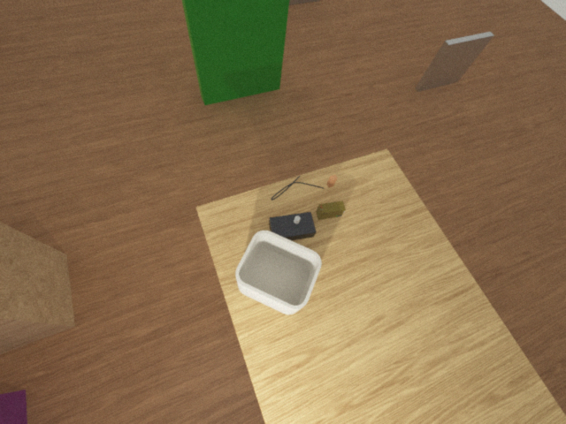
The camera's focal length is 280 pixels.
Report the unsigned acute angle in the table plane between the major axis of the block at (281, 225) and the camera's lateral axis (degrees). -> 12 degrees
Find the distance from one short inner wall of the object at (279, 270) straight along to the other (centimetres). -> 17.6 cm
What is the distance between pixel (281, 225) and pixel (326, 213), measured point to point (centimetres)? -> 14.9 cm
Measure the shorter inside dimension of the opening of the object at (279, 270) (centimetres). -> 14.2 cm
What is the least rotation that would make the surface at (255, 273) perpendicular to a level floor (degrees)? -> 90 degrees
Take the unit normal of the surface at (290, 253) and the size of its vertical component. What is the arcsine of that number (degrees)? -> 1 degree
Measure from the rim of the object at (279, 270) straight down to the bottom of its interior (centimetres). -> 12.2 cm
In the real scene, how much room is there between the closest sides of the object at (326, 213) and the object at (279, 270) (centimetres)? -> 15.4 cm
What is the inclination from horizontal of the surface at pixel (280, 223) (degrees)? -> 0 degrees
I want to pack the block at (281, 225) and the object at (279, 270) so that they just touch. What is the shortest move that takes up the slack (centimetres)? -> 1.6 cm
